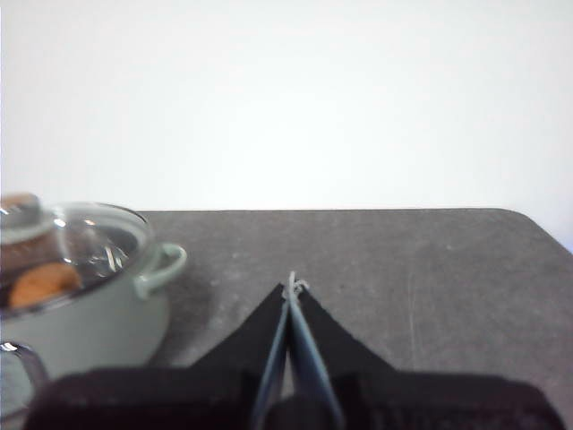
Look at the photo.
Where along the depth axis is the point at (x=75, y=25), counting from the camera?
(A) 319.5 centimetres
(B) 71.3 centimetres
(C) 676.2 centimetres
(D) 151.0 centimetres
B
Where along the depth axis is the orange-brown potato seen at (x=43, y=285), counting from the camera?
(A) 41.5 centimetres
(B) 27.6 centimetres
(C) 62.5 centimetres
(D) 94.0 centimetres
A
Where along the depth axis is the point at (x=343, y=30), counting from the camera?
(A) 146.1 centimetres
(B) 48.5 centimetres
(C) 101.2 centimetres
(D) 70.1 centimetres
D
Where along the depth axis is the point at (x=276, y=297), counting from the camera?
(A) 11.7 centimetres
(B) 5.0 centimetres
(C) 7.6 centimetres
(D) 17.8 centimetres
A
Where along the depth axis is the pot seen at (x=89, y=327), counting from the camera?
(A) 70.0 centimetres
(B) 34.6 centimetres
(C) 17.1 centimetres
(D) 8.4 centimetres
B
